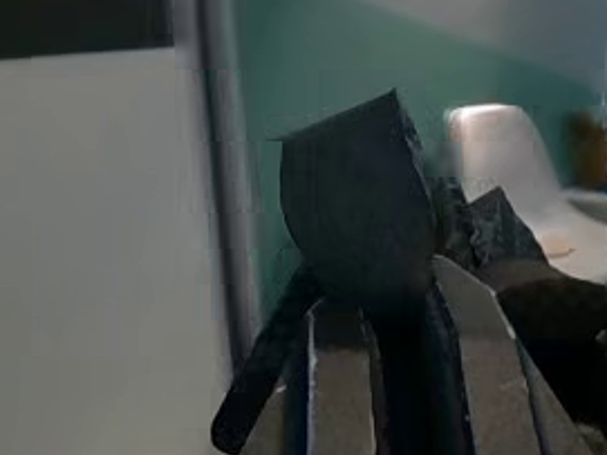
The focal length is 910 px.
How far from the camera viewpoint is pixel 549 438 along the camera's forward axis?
83 millimetres

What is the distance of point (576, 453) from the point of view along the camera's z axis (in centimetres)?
8.2

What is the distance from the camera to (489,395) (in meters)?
0.087

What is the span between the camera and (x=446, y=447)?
3.33 inches

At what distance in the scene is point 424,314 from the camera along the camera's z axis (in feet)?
0.346

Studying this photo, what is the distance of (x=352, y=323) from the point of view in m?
0.098

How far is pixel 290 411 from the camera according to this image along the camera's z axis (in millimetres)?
85
